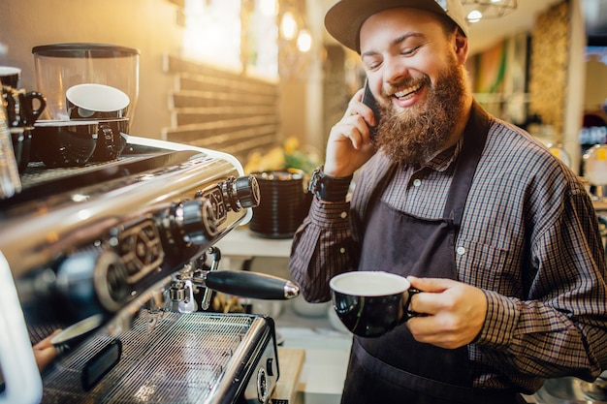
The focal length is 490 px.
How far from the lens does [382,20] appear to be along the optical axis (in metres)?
1.23

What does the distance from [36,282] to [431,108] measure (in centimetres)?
98

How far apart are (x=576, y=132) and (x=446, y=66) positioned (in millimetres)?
5989

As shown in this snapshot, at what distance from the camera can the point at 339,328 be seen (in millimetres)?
1859

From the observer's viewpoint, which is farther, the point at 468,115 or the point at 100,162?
the point at 468,115

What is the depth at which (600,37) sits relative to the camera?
22.0ft

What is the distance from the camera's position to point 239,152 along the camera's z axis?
12.9 ft

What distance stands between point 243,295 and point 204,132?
2177 millimetres

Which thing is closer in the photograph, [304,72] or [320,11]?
[304,72]

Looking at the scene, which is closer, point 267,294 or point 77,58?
point 267,294

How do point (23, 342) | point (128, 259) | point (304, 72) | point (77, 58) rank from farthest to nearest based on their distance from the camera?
point (304, 72), point (77, 58), point (128, 259), point (23, 342)

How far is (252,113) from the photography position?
4.55 m

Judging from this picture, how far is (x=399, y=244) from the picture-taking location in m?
1.24

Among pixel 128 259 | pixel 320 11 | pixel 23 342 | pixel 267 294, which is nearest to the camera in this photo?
pixel 23 342

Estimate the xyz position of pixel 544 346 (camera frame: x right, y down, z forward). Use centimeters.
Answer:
(49, 29, 100)

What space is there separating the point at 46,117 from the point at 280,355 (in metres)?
0.90

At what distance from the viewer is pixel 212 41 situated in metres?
3.18

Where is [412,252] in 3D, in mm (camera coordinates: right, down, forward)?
(267, 124, 1209)

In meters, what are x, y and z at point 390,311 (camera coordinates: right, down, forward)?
(0.14, 0.18, 0.82)

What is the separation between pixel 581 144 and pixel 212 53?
17.4 ft

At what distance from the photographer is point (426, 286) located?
0.89 m

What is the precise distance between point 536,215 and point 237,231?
1165mm

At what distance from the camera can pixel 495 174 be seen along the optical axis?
1138 mm
